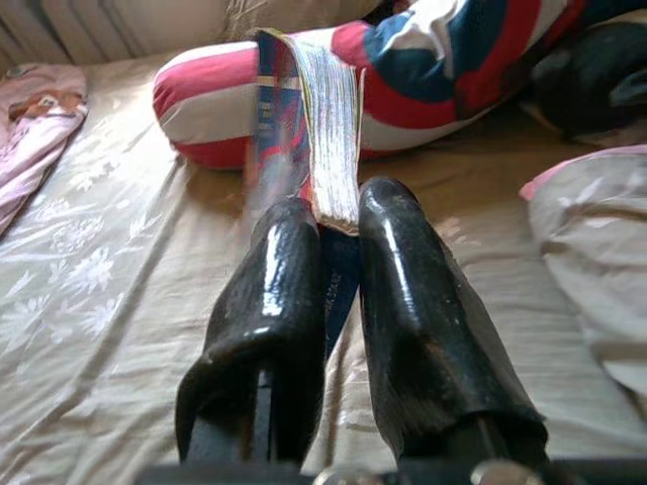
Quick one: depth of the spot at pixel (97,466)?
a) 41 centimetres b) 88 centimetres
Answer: a
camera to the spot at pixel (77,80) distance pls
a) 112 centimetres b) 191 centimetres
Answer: a
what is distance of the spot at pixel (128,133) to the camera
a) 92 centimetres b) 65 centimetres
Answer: a
